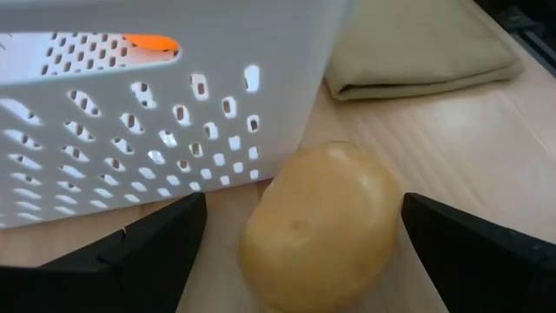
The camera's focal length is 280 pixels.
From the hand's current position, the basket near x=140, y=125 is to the left.
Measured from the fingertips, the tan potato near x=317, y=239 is 1.0 in away.
